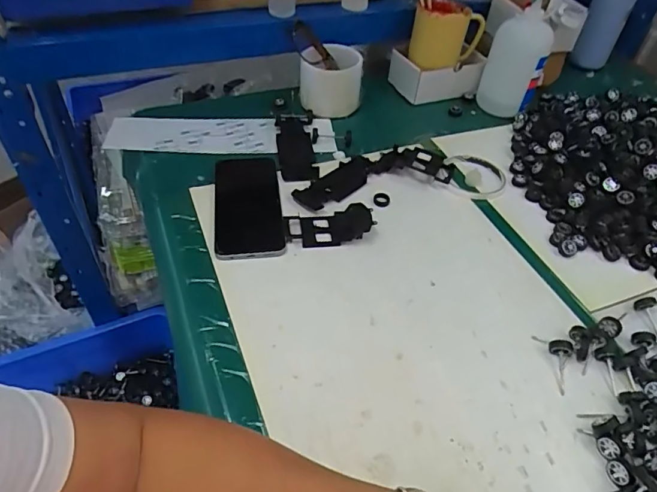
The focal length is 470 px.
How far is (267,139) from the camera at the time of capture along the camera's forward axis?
634 millimetres

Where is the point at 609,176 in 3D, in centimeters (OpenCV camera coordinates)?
(33.0, -8.2, 55.6)

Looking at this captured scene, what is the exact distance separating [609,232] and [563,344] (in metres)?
0.181

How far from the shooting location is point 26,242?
1148 millimetres

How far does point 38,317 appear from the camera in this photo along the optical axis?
1.032 meters

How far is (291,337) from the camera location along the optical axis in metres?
0.427

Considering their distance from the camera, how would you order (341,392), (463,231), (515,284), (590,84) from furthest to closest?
(590,84) > (463,231) > (515,284) > (341,392)

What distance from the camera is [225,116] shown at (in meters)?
0.665

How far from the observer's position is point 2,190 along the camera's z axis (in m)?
1.236

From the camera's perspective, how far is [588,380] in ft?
1.381

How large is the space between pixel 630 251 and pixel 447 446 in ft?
1.051

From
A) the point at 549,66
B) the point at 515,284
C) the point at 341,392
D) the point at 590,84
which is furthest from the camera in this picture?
the point at 590,84

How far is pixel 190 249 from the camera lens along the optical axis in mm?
493

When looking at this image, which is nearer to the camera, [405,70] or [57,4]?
[57,4]

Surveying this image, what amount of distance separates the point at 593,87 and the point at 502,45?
29.8cm

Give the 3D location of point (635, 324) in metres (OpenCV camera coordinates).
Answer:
(0.302, 0.077, 0.466)

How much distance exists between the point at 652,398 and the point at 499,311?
0.139 m

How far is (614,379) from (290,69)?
74.1 centimetres

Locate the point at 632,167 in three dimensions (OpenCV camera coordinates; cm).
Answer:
(35.5, -9.2, 55.3)

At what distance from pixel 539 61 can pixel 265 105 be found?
1.274ft

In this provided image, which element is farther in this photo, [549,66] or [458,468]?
[549,66]

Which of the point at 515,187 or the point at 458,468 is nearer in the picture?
the point at 458,468

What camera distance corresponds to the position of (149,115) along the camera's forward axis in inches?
26.51
